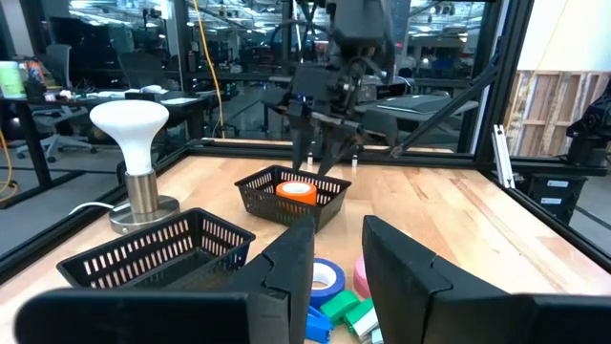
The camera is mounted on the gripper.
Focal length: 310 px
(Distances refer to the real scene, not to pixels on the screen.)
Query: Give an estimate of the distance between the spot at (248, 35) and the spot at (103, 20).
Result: 152 cm
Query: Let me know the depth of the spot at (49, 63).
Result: 247 cm
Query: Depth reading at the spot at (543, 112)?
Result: 343 cm
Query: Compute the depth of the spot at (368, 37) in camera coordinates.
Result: 33 cm
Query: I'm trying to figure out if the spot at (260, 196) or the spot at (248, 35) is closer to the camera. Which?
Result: the spot at (260, 196)
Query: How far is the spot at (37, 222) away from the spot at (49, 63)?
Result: 128 cm
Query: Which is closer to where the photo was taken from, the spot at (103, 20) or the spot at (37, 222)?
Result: the spot at (37, 222)
